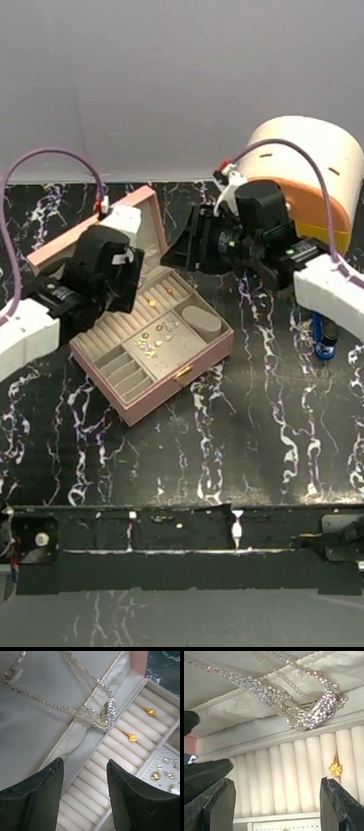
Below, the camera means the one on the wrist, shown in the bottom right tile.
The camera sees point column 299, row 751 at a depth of 27.8cm.
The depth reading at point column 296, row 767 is 28.0cm.
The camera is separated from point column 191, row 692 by 25.8cm.
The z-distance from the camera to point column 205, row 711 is 28.3cm.
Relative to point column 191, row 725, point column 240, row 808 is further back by 6.5cm.
